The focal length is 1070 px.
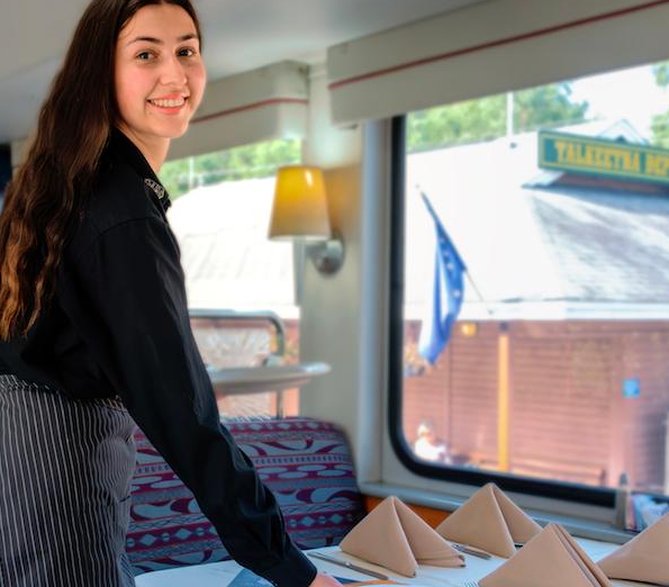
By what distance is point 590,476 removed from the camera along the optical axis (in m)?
3.09

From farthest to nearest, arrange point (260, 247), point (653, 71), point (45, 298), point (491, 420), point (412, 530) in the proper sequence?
point (260, 247), point (491, 420), point (653, 71), point (412, 530), point (45, 298)

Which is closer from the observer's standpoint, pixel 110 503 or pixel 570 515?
pixel 110 503

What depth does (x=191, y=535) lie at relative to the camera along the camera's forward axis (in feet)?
9.16

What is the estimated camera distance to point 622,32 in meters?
2.72

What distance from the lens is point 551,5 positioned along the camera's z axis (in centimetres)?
287

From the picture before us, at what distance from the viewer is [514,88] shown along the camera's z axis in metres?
2.98

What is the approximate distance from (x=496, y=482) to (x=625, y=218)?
0.87 meters

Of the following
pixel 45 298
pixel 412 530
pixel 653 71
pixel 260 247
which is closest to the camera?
pixel 45 298

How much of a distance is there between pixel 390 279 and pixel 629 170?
3.06ft

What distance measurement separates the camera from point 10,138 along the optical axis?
5313mm

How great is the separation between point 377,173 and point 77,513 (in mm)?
2274

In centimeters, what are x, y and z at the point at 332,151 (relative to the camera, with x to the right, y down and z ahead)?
(-1, -49, 372)

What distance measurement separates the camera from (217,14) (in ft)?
10.1

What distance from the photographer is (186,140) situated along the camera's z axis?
4.22 metres

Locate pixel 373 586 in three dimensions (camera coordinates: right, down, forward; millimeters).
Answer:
(66, 492, 1789)

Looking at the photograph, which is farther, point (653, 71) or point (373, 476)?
point (373, 476)

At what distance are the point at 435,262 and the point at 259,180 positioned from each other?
935mm

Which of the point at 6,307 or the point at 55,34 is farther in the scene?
the point at 55,34

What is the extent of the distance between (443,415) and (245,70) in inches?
55.6

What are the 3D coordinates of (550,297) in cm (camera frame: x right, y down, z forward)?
(66, 1, 332)

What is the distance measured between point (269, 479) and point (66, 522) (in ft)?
5.16

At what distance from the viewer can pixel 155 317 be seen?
4.87ft
